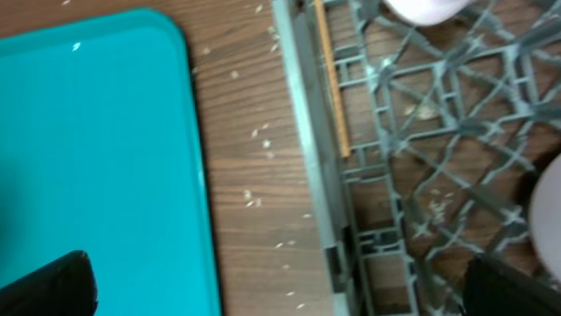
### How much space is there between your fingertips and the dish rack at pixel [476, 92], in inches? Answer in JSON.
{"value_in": 10.5}

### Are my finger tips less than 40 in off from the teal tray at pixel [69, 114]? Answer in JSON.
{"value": true}

